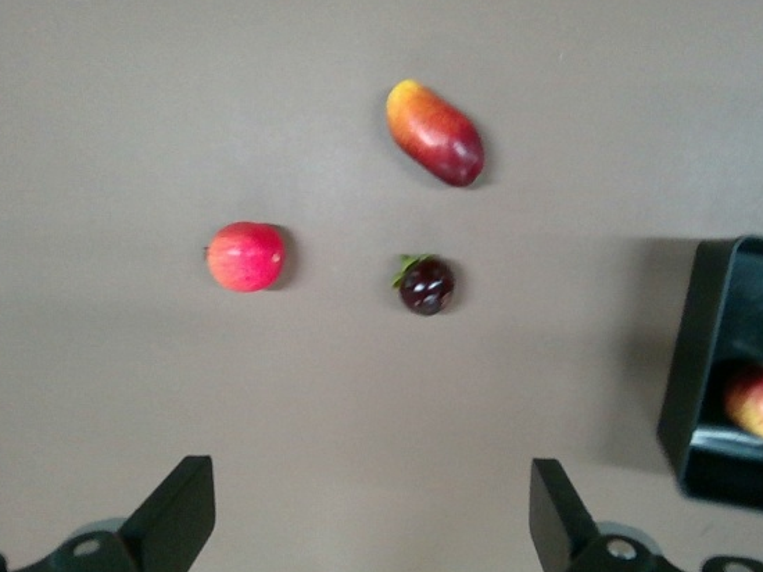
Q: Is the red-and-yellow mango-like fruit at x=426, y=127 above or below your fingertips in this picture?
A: Above.
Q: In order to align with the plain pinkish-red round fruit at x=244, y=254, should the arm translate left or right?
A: Left.
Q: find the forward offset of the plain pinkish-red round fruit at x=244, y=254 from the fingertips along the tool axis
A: Roughly 39.4 cm.
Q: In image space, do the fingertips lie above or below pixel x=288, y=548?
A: Above.
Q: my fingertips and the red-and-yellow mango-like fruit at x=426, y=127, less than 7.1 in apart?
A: No.
